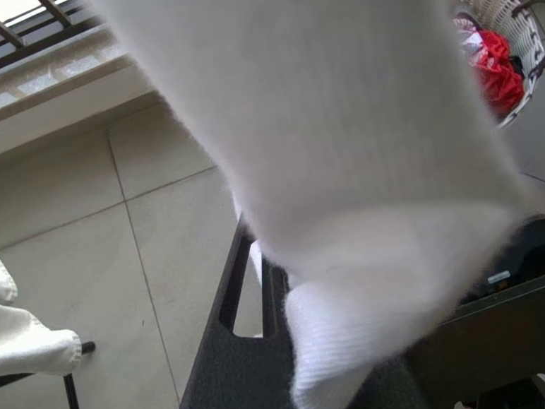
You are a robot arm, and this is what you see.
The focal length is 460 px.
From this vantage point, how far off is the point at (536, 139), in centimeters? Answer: 120 cm or so.
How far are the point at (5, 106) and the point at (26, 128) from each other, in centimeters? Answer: Roughly 13 cm in a straight line.
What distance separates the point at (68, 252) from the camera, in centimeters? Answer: Around 134 cm.
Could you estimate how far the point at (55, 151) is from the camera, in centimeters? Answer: Close to 138 cm.
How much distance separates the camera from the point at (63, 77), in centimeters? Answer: About 114 cm from the camera.
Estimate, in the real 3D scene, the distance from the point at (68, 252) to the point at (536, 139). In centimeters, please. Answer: The distance is about 132 cm.
